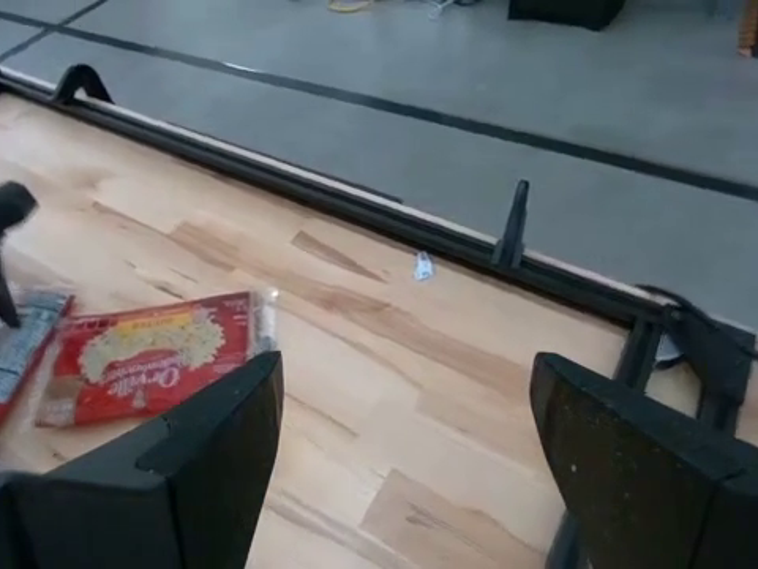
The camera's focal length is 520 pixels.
left or right from the gripper to the packet at pixel x=133, y=361: Left
gripper approach offset of the packet at pixel x=133, y=361: 10.6 in
